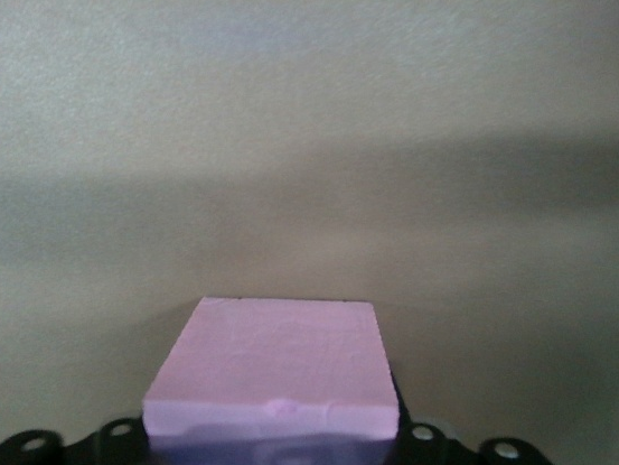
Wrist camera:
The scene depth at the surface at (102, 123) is 0.141 meters.
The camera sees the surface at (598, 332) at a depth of 0.163 meters.
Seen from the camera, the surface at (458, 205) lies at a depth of 0.150 meters.
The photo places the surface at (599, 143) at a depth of 0.145 meters.
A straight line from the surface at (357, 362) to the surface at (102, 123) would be 0.110 meters long.
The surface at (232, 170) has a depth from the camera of 0.146 meters.
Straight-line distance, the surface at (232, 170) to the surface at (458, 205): 0.078 meters.
